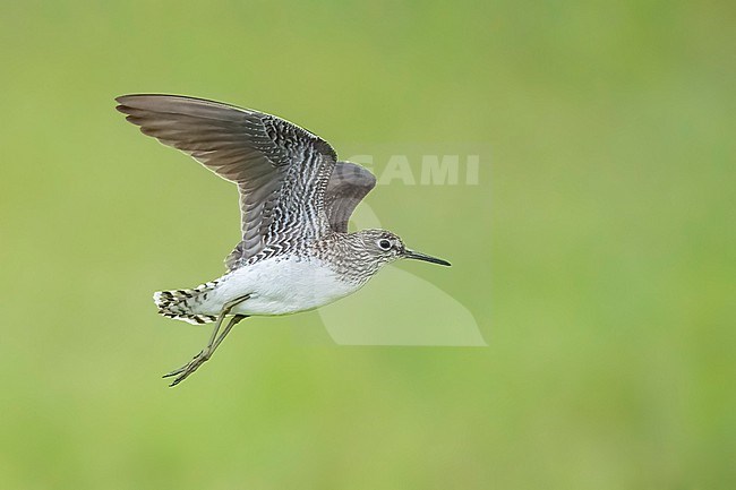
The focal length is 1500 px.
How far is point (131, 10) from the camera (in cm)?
130.8
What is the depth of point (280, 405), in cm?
127.4
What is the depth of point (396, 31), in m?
1.321
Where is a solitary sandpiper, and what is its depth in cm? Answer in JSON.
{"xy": [271, 215], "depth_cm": 93.4}
